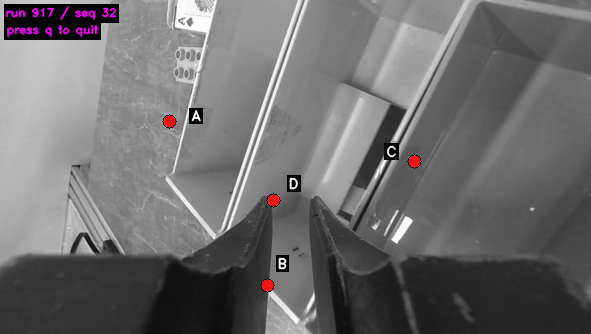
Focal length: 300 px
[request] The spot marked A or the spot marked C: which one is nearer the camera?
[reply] The spot marked C is the nearer one.
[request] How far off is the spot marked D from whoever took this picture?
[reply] Looks like 8.4 inches.
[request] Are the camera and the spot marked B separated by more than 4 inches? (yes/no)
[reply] yes
